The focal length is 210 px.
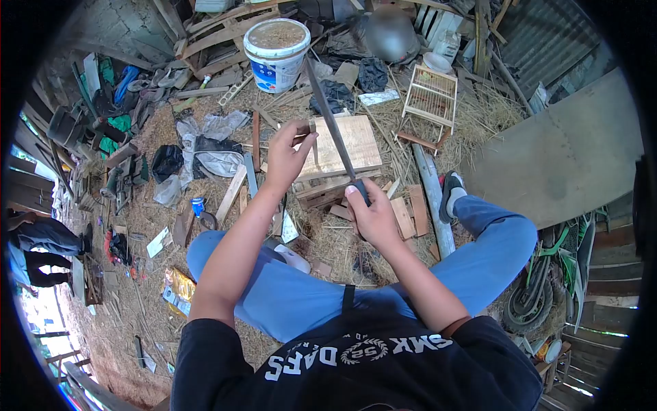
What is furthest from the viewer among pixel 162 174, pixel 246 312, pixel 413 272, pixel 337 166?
pixel 162 174

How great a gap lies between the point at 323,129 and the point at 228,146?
0.504m

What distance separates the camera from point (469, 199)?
703 mm

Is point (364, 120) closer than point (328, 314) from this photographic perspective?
No

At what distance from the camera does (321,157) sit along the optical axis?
0.647 meters

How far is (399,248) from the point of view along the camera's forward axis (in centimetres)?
34.0

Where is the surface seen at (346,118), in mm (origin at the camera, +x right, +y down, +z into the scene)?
(58, -310, 677)

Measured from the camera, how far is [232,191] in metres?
0.879

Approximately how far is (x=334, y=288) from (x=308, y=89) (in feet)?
3.087

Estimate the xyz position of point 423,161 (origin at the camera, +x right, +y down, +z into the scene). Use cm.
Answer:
(44.0, -22.2, 89.7)

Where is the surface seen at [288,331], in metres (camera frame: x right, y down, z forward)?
(-0.089, 0.268, 0.396)

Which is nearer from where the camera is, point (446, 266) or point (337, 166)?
point (446, 266)

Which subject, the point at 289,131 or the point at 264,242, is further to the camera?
the point at 264,242

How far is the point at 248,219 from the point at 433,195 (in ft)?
2.651

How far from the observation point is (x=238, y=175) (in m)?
0.888

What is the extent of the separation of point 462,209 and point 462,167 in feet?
1.121

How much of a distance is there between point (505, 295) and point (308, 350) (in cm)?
129.1

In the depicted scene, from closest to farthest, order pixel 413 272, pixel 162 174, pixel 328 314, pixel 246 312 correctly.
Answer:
pixel 413 272
pixel 246 312
pixel 328 314
pixel 162 174

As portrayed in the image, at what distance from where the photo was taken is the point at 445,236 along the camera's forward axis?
84.3cm

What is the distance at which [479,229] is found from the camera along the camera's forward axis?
1.769 ft

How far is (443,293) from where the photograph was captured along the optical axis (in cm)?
33.0

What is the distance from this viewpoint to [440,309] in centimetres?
32.1

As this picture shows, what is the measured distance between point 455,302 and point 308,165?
21.11 inches
